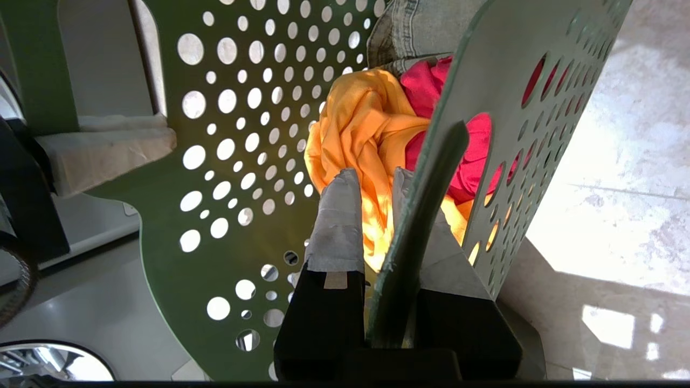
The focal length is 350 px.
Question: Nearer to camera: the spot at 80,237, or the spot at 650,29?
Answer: spot at 650,29

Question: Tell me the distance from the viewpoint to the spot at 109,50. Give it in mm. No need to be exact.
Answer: 854

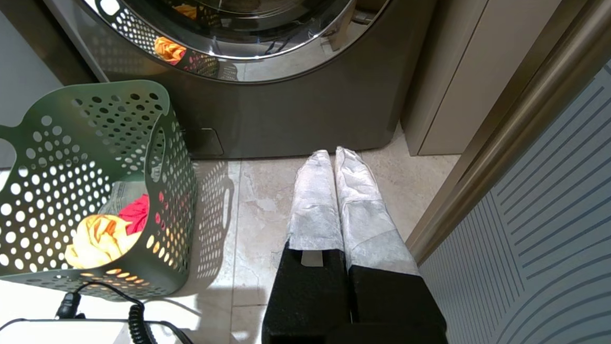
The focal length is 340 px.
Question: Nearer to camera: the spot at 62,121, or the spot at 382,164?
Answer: spot at 62,121

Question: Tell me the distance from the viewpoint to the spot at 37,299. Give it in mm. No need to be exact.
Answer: 775

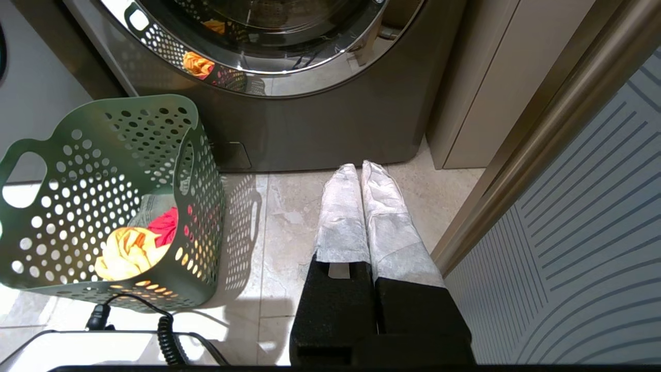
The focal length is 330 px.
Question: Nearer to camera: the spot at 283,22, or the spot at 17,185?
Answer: spot at 283,22

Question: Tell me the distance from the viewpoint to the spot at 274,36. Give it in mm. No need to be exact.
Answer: 615

